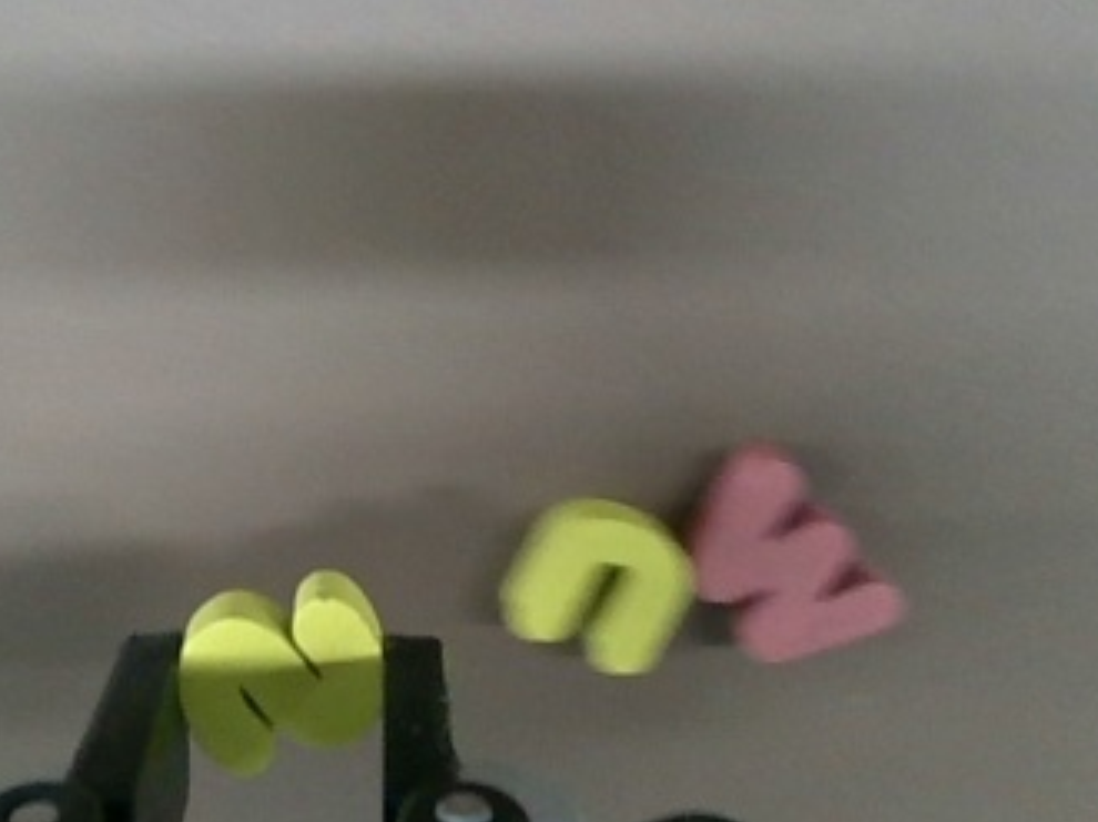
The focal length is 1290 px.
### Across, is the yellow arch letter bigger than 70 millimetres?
No

